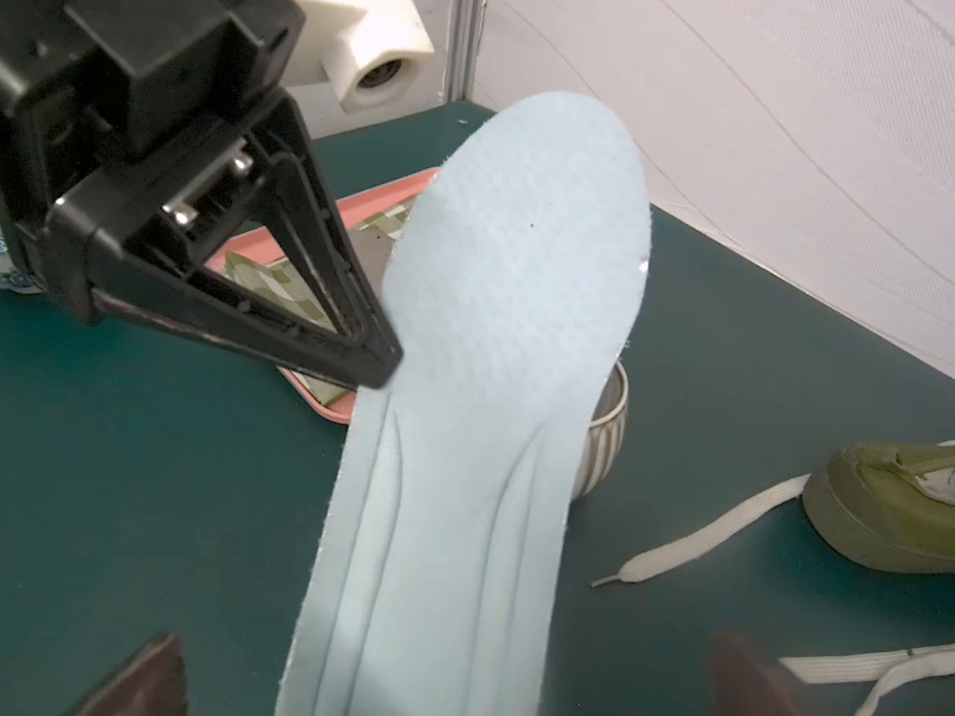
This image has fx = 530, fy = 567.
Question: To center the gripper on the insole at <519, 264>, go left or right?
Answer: right

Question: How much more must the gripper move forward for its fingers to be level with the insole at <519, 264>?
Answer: 0.081 meters

